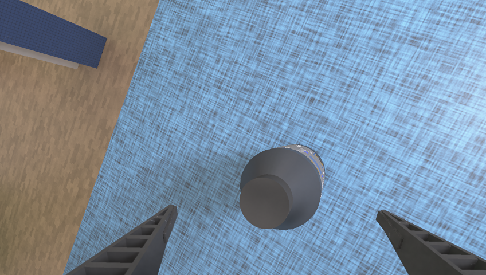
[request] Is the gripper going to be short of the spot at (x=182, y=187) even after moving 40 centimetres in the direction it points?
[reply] no
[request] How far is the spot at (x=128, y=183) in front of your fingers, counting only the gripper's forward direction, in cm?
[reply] 20.7 centimetres
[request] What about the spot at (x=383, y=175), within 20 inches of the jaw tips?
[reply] yes
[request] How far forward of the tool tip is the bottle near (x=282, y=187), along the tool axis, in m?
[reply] 0.022 metres
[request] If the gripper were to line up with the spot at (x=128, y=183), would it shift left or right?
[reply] left
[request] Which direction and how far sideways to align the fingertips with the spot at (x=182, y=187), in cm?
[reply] left: 9.4 centimetres
